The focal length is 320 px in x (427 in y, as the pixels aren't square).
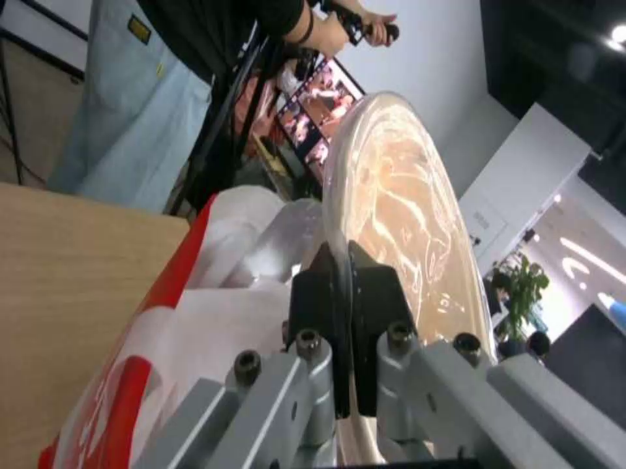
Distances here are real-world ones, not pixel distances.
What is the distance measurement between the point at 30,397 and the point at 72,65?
235.9cm

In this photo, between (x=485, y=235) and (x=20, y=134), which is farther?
(x=485, y=235)

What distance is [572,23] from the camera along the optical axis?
3.386 metres

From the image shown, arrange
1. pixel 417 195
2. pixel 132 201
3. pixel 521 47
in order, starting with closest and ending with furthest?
pixel 417 195, pixel 132 201, pixel 521 47

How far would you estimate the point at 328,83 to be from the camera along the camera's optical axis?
140.0cm

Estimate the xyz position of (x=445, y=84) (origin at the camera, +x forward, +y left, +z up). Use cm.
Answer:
(401.5, -171.3, 146.3)

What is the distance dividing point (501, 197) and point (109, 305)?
15.941 ft

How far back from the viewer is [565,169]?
4100mm

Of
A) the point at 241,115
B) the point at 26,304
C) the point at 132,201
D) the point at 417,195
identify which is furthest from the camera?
the point at 241,115

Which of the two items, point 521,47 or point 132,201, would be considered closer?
point 132,201

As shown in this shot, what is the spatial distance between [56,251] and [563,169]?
5220 mm

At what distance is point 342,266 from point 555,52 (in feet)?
16.128

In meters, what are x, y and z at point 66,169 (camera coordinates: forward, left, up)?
(0.916, 0.709, 0.148)

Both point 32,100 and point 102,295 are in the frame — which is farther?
point 32,100

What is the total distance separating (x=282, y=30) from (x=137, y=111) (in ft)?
1.258

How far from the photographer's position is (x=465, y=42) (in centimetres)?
382.2

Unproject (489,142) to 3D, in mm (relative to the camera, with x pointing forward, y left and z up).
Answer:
(4569, -2585, 1036)

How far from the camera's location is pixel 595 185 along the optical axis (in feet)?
13.432

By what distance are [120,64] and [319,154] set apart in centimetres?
80.8

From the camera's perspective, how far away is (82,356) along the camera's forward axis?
36.9cm

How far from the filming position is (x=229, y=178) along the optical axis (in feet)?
3.976

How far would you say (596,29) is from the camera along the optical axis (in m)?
3.232

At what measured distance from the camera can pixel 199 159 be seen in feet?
3.036
